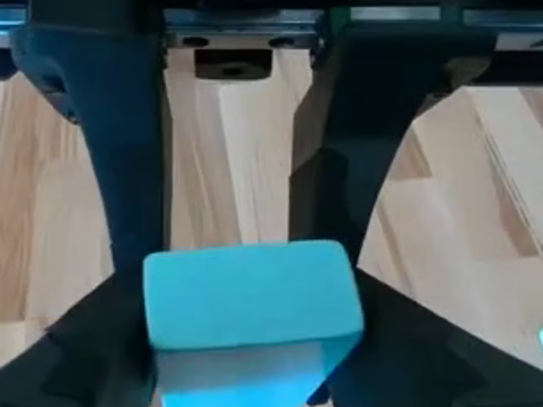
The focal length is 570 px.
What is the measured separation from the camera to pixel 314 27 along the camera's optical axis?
0.134 m

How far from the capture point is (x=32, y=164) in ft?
1.265

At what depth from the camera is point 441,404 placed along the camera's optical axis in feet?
0.214

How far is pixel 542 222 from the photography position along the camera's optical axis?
0.390 meters

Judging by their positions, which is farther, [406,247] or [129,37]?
[406,247]

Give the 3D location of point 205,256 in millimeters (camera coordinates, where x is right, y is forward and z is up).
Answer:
(-10, 85, -8)

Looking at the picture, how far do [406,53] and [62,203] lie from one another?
0.981ft

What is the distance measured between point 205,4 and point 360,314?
8.0cm

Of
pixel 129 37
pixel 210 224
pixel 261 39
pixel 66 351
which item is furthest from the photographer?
pixel 210 224

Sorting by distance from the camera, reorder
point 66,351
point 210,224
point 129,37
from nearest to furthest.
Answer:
1. point 66,351
2. point 129,37
3. point 210,224

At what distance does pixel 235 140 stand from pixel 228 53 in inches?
10.52

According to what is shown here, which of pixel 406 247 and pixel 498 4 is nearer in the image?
pixel 498 4

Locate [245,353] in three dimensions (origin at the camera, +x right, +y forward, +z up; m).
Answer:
(-0.004, 0.083, -0.021)

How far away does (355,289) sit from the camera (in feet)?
0.284

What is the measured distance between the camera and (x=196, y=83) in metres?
0.442

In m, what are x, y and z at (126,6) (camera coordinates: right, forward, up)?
(-0.030, 0.113, 0.040)

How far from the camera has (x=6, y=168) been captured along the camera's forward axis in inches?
15.04

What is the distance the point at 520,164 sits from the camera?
416 millimetres

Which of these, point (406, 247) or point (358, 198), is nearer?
point (358, 198)

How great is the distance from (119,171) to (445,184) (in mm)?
316

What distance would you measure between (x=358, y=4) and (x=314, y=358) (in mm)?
79

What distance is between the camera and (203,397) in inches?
3.88

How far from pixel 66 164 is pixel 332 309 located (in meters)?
0.343
